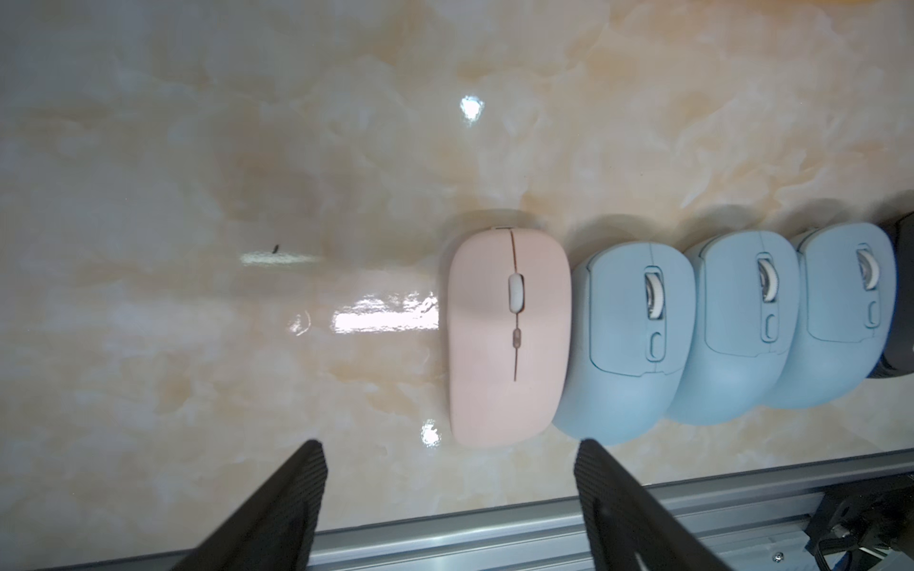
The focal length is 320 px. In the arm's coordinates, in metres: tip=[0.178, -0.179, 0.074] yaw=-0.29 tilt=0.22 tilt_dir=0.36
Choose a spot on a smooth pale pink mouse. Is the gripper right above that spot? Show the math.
Smooth pale pink mouse: at (509, 282)
Spot straight below the gripper: (429, 340)
Gap right in the picture ~ 0.033 m
Gap up in the picture ~ 0.033 m
Picture right, in the arm's axes = (cos(yaw), sin(yaw)) = (cos(-0.29), sin(-0.29)) = (0.958, -0.286)
Picture up, in the arm's axes = (-sin(yaw), cos(yaw)) = (0.286, 0.958)
Move = gap right * picture right + gap up * picture up = 0.033 * (0.958, -0.286) + 0.033 * (0.286, 0.958) = (0.041, 0.022) m
Goal = tip + move = (0.178, -0.179) + (0.041, 0.022) = (0.219, -0.157) m
Length of the move = sqrt(0.041**2 + 0.022**2) = 0.047 m
Lined up (within 0.02 m)? 0.047 >= 0.02, so no
